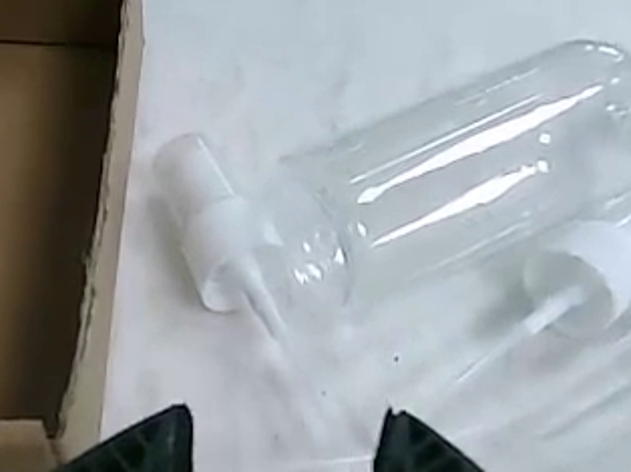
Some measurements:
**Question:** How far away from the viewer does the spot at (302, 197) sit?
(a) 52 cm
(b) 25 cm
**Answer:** b

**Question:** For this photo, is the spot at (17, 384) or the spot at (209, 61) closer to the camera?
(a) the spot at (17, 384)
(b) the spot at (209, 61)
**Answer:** a

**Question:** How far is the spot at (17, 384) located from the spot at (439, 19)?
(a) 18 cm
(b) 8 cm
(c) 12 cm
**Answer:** a

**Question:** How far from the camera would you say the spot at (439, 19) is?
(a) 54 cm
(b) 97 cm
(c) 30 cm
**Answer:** c

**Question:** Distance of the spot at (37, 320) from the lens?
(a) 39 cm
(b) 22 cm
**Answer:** b

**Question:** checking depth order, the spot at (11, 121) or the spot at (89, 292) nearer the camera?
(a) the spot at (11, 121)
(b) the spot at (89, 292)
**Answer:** b

